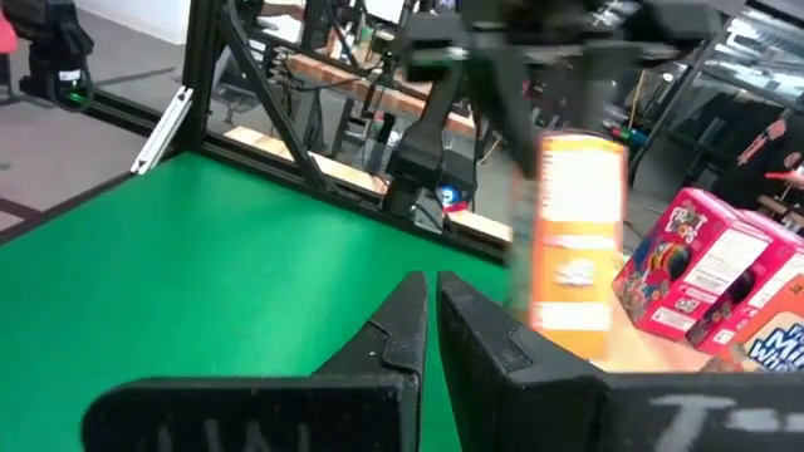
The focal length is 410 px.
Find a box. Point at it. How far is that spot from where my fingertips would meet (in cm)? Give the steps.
Where the fingertips would meet: at (439, 294), depth ≈ 10.9 cm
Box: at (701, 245), depth ≈ 33.6 cm
Ahead = object depth - fingertip depth = 33.6 - 10.9 = 22.7 cm
Right of the fingertips ≈ 24.1 cm
Down from the fingertips ≈ -0.1 cm
Total distance = √(ahead² + right² + down²) = √(22.7² + 24.1² + (-0.1)²) = 33.1 cm
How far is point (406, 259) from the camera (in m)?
0.62
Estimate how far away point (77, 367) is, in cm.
31.9
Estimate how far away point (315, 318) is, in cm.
45.4
